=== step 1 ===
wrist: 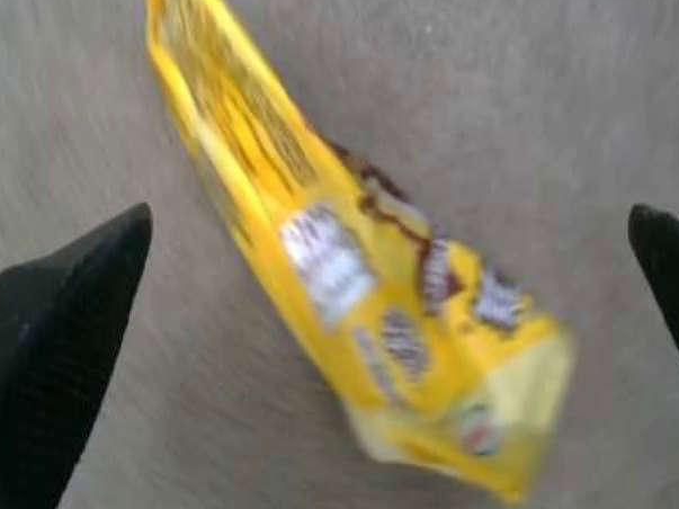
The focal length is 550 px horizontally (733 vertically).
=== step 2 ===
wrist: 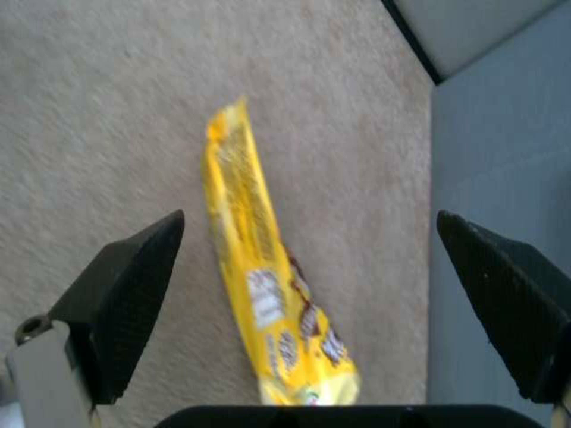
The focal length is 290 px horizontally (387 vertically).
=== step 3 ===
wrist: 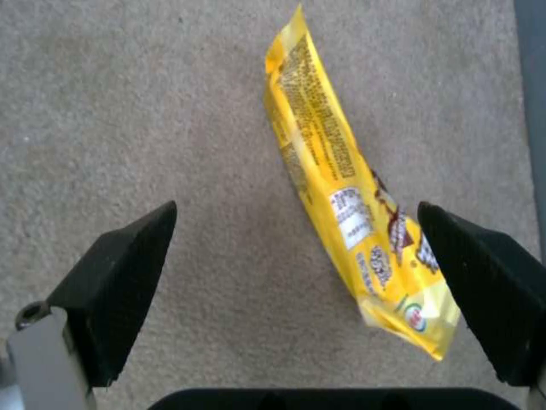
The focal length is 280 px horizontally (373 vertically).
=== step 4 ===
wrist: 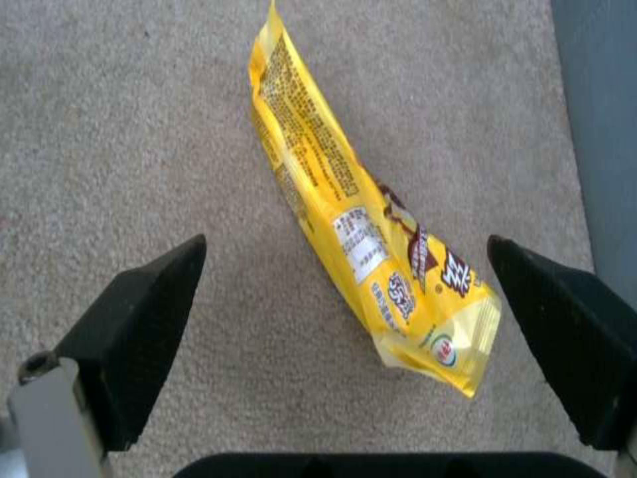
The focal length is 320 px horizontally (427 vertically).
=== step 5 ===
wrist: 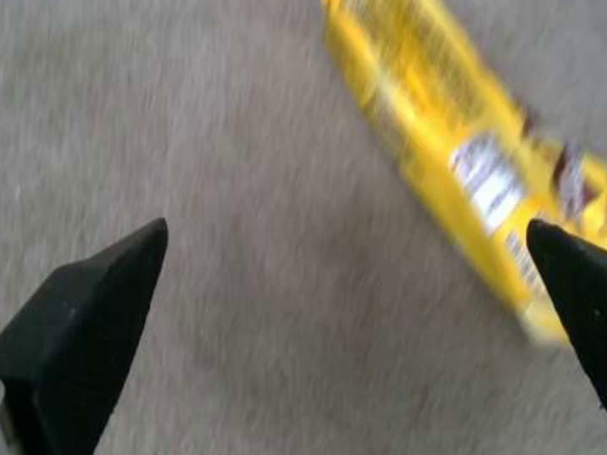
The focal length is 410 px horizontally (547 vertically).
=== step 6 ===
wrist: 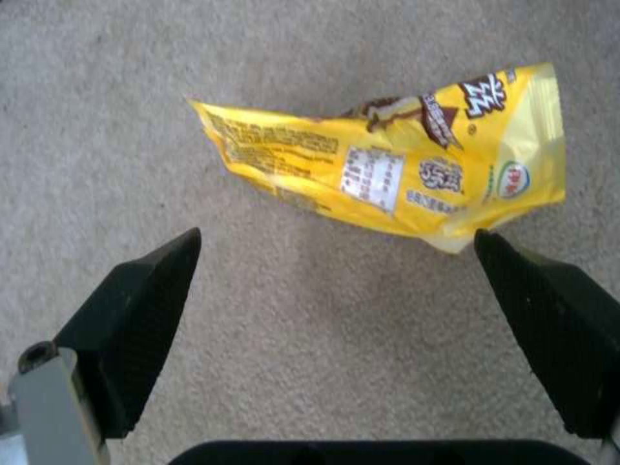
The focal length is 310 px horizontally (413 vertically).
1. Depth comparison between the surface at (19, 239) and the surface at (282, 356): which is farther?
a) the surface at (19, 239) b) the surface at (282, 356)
a
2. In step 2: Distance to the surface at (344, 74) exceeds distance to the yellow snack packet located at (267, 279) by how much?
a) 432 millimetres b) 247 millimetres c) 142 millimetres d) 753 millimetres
c
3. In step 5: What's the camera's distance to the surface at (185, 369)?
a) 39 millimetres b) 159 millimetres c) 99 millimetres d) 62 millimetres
b
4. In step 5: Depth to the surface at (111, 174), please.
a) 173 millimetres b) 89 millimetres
a
